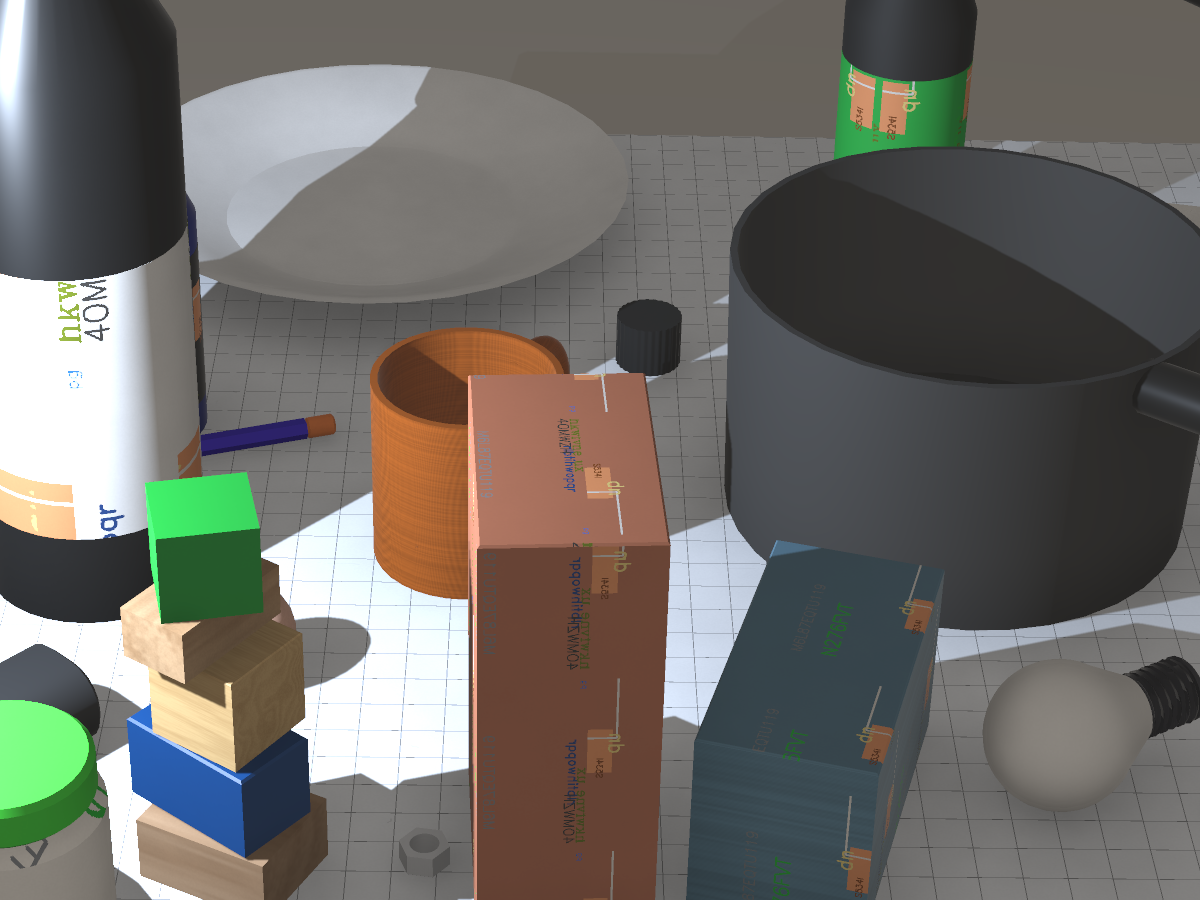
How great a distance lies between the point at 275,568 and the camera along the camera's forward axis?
100.8cm

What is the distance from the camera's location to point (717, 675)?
3.792 ft

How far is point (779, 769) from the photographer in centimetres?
100.1

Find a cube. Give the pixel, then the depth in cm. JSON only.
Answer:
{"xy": [204, 547], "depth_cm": 96.7}

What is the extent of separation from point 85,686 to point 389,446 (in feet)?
0.519

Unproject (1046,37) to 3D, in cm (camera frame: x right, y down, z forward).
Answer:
(51.4, -47.5, 342.6)

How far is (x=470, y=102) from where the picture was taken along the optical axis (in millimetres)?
1531

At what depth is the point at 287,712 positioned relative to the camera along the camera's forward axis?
101.9cm

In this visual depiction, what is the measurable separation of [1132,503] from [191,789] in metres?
0.394

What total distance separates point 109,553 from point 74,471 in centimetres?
4.1

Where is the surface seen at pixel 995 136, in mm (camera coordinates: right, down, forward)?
(427, -338, 3211)

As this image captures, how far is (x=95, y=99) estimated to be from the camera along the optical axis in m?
1.056

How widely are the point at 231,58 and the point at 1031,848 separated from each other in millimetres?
2398

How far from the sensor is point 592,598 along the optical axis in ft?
3.081

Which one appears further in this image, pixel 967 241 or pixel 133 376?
pixel 967 241

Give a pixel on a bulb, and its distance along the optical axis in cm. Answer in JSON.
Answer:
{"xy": [1081, 727], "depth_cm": 105.7}

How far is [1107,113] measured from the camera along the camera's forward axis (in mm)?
3264

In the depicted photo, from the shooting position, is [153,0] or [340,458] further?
[340,458]
